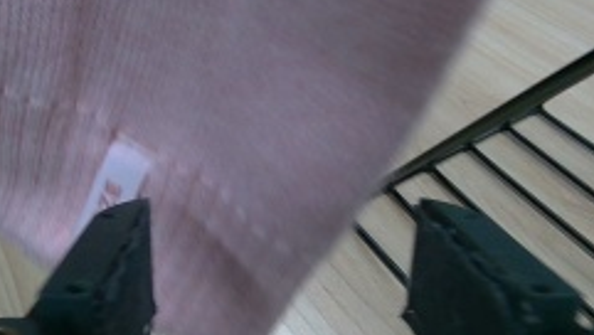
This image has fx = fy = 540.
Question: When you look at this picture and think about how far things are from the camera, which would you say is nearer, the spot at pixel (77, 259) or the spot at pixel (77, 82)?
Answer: The spot at pixel (77, 259) sits closer.

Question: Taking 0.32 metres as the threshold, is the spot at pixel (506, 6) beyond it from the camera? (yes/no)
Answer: yes

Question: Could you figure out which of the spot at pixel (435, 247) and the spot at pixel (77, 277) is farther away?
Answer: Farther: the spot at pixel (435, 247)

